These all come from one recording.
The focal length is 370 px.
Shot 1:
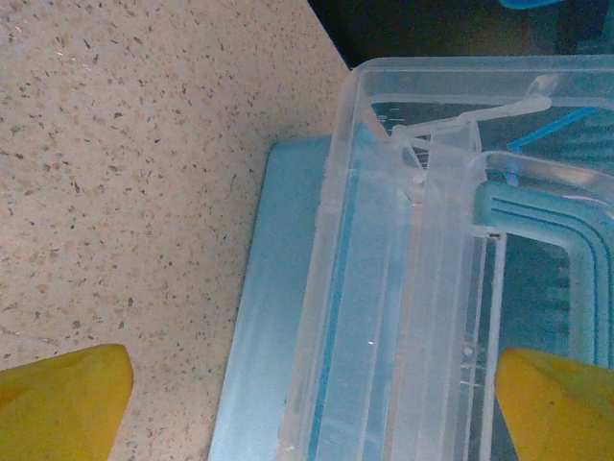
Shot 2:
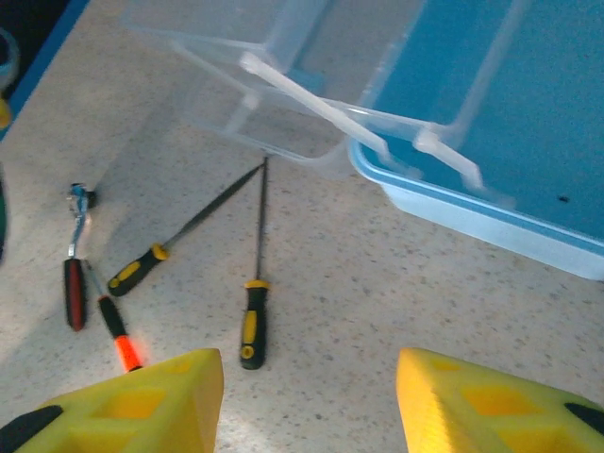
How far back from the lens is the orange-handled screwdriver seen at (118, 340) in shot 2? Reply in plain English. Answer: The camera depth at the orange-handled screwdriver seen at (118, 340) in shot 2 is 30.2 centimetres.
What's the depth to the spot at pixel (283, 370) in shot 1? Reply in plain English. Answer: From the lens, the spot at pixel (283, 370) in shot 1 is about 22.9 centimetres away.
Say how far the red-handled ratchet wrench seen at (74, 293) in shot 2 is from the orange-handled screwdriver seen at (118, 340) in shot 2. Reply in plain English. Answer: The straight-line distance between the red-handled ratchet wrench seen at (74, 293) in shot 2 and the orange-handled screwdriver seen at (118, 340) in shot 2 is 7.1 centimetres.
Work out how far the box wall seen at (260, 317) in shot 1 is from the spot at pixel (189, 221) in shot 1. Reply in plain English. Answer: Measured point to point, the box wall seen at (260, 317) in shot 1 and the spot at pixel (189, 221) in shot 1 are 7.9 centimetres apart.
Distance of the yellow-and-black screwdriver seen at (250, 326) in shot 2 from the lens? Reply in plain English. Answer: The yellow-and-black screwdriver seen at (250, 326) in shot 2 appears at a camera distance of 25.4 centimetres.
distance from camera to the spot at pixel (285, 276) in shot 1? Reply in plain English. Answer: From where the picture was taken, the spot at pixel (285, 276) in shot 1 is about 24.6 centimetres away.
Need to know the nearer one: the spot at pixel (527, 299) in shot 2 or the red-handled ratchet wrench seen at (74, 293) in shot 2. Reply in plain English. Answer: Looking at the spot at pixel (527, 299) in shot 2 and the red-handled ratchet wrench seen at (74, 293) in shot 2, what sits nearer the lens is the spot at pixel (527, 299) in shot 2.
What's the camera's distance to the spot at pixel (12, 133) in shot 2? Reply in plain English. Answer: The distance from the camera to the spot at pixel (12, 133) in shot 2 is 49.6 centimetres.
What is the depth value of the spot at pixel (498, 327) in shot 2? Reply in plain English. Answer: From the lens, the spot at pixel (498, 327) in shot 2 is about 20.9 centimetres away.
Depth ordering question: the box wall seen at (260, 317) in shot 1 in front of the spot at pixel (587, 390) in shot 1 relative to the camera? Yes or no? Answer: no
